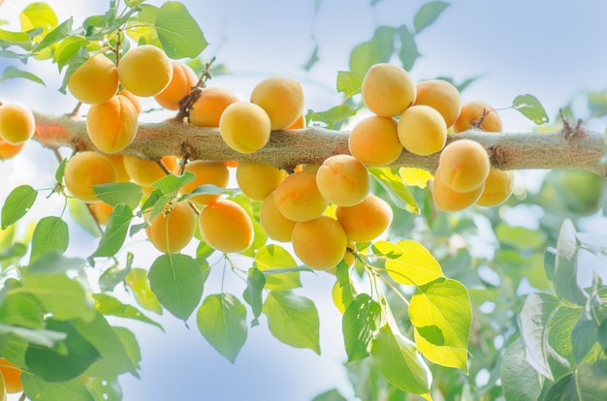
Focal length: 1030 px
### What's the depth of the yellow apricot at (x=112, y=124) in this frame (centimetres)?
85.3 centimetres or so.

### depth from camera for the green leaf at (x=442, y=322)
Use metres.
It's 0.854 metres away.

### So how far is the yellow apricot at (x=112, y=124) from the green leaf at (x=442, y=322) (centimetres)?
Around 31.9 centimetres, point to point.

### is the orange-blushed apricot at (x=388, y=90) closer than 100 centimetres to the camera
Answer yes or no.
Yes

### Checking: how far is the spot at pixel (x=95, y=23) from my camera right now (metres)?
Depth: 0.847 metres.

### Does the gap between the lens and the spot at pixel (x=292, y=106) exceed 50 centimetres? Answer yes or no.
Yes

